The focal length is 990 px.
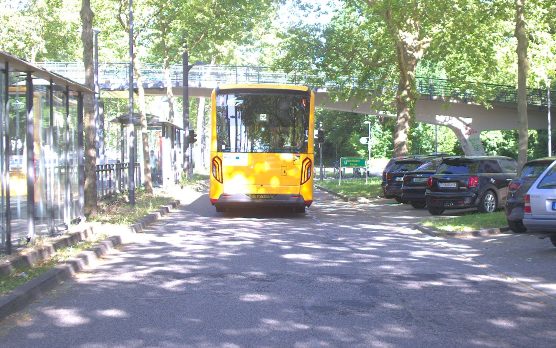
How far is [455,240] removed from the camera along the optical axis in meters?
18.2

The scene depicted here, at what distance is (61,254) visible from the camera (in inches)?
540

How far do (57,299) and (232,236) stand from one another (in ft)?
28.4

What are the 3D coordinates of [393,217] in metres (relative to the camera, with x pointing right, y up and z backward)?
(3.02, -1.19, -25.45)

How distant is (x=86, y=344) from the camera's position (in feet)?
26.5

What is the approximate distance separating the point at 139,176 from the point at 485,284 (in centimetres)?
2085

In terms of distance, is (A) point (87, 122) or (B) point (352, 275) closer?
(B) point (352, 275)

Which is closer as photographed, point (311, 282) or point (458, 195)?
point (311, 282)

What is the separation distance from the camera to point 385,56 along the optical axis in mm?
42694

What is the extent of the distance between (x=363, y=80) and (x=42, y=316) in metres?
48.5

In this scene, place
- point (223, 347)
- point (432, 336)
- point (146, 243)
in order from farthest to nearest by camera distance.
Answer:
point (146, 243) > point (432, 336) > point (223, 347)

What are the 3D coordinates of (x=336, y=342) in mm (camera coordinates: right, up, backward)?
(501, -1421, -8290)

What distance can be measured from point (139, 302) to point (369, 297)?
255 centimetres

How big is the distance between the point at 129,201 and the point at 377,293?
17.3 m

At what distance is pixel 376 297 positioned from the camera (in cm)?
1101

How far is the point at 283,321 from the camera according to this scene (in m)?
9.32

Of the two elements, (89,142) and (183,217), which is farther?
(183,217)

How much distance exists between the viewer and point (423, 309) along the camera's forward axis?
1018 centimetres

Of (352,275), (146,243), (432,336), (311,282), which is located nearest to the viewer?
(432,336)

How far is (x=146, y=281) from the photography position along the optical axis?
39.9 ft

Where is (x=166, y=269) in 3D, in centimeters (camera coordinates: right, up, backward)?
(-148, -133, -1339)

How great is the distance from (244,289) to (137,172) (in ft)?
66.0

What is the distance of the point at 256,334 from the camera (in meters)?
8.59
